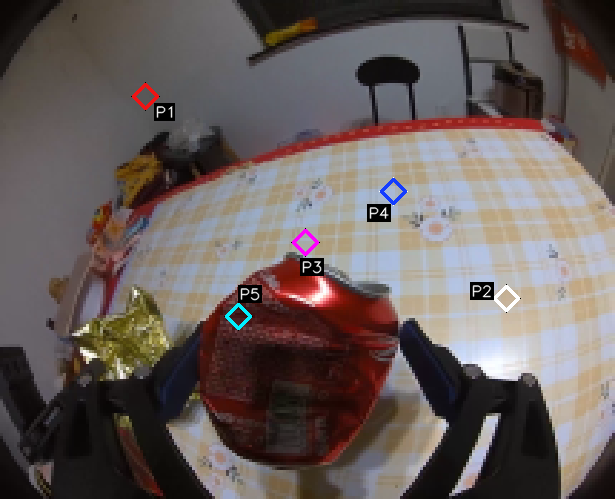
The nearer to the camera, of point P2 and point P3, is point P2.
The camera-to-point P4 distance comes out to 297mm.
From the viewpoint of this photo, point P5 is 92mm away.
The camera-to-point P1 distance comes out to 892mm.
